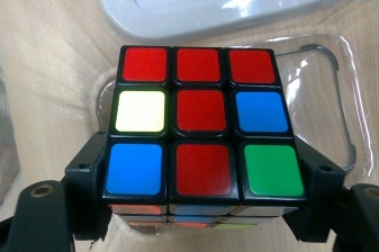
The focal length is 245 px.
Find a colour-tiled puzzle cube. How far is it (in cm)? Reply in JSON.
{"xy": [202, 123], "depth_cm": 8.1}
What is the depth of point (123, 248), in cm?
18.2
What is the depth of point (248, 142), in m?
0.077
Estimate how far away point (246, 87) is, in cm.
8.7
